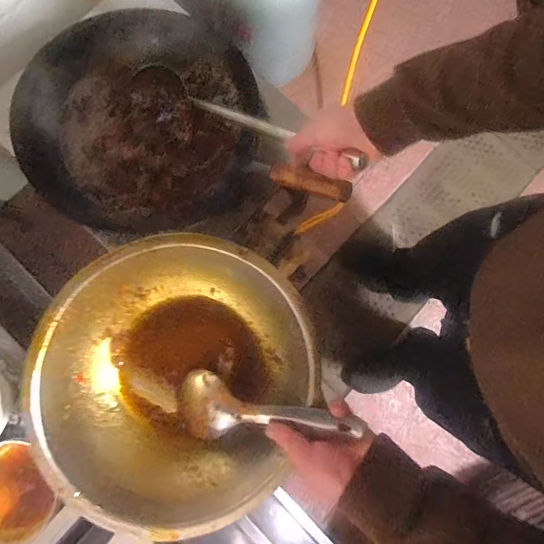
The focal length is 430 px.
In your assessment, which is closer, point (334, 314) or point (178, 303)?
point (178, 303)

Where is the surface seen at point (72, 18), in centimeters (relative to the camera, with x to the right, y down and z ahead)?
(-49.3, -62.9, 100.2)

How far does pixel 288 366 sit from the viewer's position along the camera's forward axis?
55.1cm

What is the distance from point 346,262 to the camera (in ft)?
4.694

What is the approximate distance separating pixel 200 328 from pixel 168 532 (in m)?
0.207

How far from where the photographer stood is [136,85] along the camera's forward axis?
2.335ft

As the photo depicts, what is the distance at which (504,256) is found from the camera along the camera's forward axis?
1.376 feet

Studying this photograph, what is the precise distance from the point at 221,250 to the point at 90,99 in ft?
1.433

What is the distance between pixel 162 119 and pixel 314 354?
0.460 metres

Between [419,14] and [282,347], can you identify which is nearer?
[282,347]

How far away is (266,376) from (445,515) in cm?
23.4

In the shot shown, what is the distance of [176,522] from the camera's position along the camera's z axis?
49.6cm

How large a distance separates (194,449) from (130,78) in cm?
58.5

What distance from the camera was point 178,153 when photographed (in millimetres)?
705

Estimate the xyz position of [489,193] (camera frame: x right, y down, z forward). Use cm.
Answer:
(76.5, -28.1, 147.4)

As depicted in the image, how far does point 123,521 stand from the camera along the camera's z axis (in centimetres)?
48.5

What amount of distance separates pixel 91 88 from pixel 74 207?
0.708ft

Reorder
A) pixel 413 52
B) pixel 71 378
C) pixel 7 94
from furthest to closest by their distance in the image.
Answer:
pixel 413 52 → pixel 7 94 → pixel 71 378

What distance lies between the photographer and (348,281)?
1426 mm

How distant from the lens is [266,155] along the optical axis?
72.0cm

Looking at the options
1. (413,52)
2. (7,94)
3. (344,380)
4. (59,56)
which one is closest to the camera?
(59,56)

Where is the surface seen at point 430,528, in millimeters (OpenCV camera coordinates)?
(146, 230, 433)
